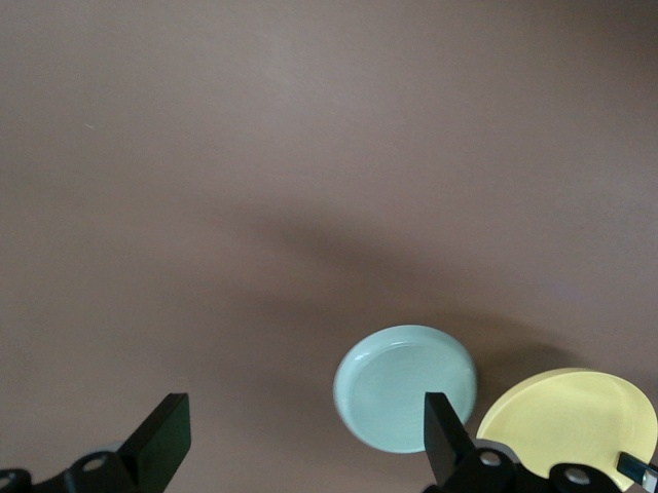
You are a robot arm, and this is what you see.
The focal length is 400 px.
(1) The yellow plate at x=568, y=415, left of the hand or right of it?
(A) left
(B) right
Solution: B
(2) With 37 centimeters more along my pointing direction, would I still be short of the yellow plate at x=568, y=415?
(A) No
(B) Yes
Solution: A
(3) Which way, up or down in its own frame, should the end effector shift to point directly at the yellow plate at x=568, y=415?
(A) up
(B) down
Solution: B
